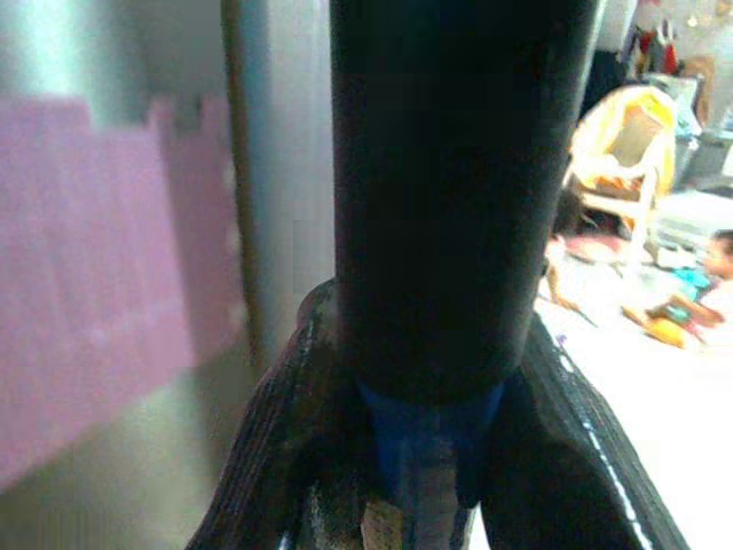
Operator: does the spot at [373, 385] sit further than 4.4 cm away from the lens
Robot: yes
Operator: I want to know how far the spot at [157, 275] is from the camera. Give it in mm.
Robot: 606 mm
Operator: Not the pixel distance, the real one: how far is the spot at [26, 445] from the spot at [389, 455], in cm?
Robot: 59.9 cm
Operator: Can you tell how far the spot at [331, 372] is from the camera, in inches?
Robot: 2.4 in
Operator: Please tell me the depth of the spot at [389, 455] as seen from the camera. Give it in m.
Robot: 0.065 m
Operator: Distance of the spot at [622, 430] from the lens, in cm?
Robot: 6.1 cm
